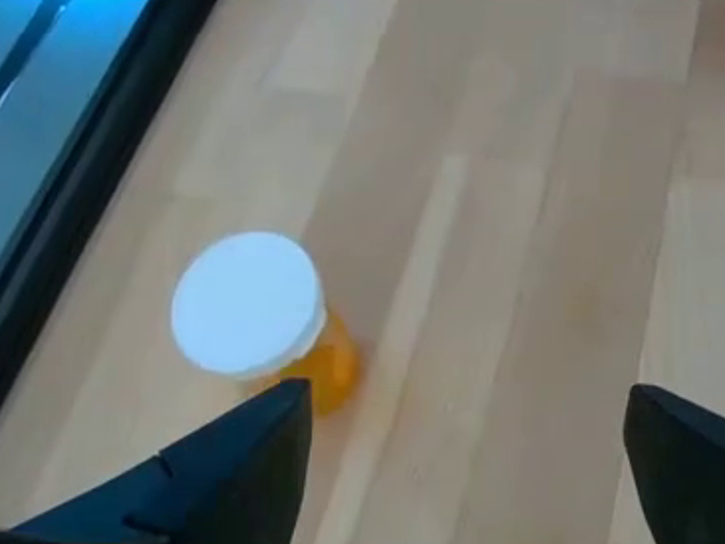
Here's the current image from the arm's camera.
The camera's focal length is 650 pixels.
How far to go forward till I'm level with the round white cap at x=245, y=314 (cm)? Round it.
=> 8 cm.
lateral offset of the round white cap at x=245, y=314 from the gripper fingers (cm)? Round it.
=> 6 cm to the left.
